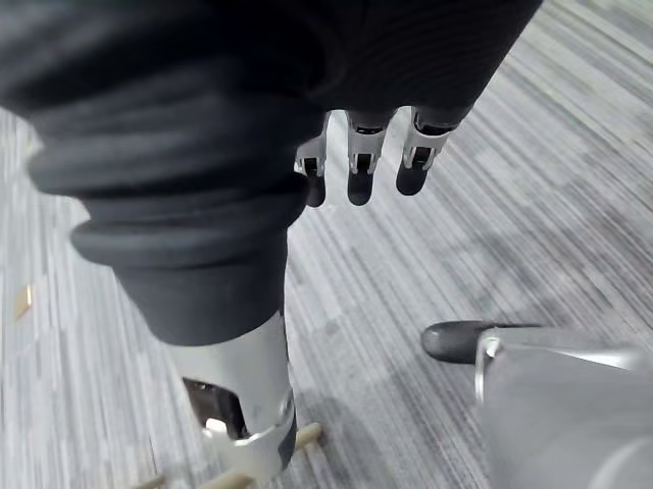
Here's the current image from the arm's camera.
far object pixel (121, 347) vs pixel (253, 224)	pixel (121, 347)
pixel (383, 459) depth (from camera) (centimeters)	50.3
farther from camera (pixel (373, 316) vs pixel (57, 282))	pixel (57, 282)
